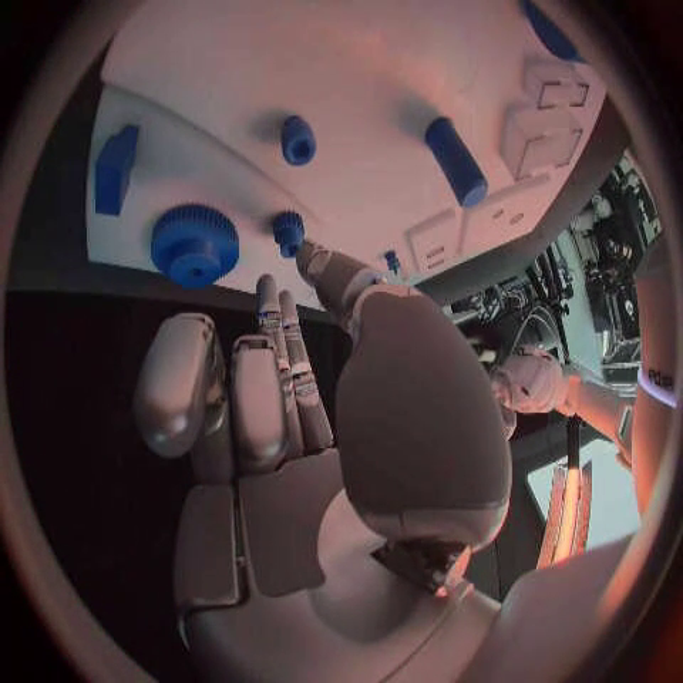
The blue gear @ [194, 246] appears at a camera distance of 8.9 centimeters.
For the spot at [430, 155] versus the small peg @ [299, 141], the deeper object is the spot at [430, 155].
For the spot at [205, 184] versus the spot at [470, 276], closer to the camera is the spot at [205, 184].
